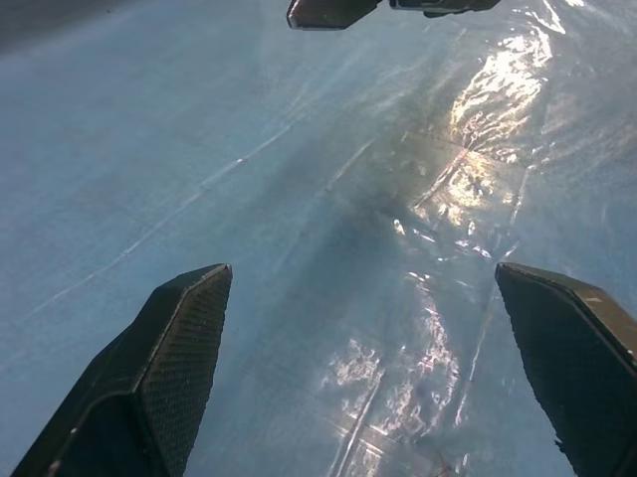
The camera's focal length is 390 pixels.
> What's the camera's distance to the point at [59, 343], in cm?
Roughly 17.2 cm.
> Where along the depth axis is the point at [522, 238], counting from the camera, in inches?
Roughly 8.5 in.
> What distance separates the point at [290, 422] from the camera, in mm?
About 154 mm.
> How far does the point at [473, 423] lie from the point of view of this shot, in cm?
It's roughly 15.5 cm from the lens.
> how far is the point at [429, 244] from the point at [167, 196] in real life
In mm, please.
That's roughly 154 mm.
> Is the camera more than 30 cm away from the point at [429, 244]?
No.
